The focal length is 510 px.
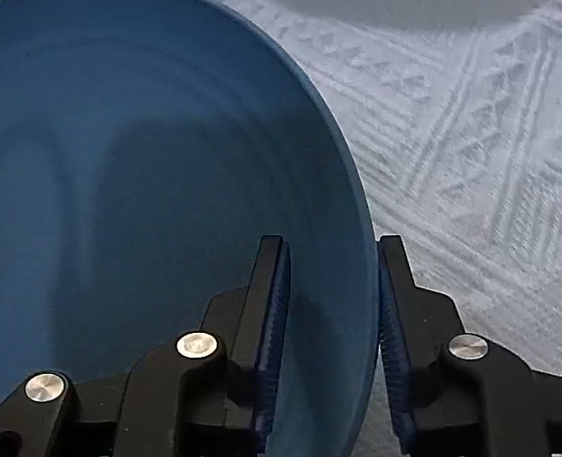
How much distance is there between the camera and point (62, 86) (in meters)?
0.153

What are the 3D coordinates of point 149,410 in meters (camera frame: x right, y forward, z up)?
(-0.019, 0.070, -0.027)

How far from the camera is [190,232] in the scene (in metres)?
0.138

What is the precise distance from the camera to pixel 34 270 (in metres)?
0.145

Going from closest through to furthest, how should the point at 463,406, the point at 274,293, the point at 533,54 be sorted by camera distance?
the point at 463,406, the point at 274,293, the point at 533,54

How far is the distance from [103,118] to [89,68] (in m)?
0.018

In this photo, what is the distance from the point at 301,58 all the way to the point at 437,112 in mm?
69

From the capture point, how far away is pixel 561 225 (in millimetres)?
140

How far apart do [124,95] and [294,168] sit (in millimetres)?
62

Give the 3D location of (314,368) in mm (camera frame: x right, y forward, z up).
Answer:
(7, 112, -32)

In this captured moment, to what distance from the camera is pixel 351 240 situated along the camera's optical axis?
0.370ft

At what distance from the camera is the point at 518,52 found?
178 millimetres

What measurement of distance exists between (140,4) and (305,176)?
0.076 m

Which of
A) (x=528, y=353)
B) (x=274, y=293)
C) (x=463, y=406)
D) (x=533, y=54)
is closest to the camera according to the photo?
(x=463, y=406)

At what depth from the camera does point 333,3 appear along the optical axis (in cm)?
22.8

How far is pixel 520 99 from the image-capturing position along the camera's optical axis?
0.551 ft

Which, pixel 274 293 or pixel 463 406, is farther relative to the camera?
pixel 274 293

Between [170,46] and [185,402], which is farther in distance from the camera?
[170,46]

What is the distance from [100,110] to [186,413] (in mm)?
110

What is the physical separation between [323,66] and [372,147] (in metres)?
0.052

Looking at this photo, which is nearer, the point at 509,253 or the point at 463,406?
the point at 463,406

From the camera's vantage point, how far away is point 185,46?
0.141m

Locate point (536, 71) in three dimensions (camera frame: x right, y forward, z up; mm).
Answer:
(99, 172, 58)
